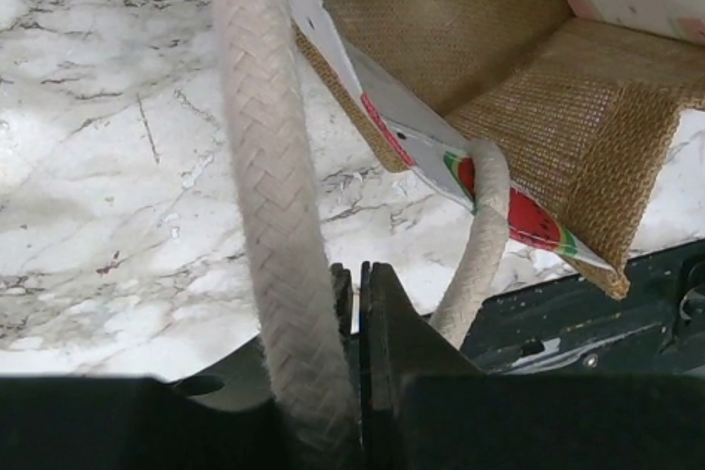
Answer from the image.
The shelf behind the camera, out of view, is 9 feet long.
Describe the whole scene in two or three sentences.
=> A coarse brown woven bag with a watermelon print on its outer side lies open on a white, marble-patterned surface. A thick, pale braided rope runs from the bag towards the camera, passing close to the dark gripper at the bottom. A scuffed dark green or black object sits at the lower right.
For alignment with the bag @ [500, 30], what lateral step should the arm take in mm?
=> right 68mm
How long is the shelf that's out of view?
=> The shelf is 9 feet long.
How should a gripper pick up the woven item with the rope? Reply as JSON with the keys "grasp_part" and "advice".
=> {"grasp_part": "rope handle", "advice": "Close the jaws firmly around the thick rope and lift slowly, since the soft fabric can sag and swing."}
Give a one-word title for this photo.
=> Handle
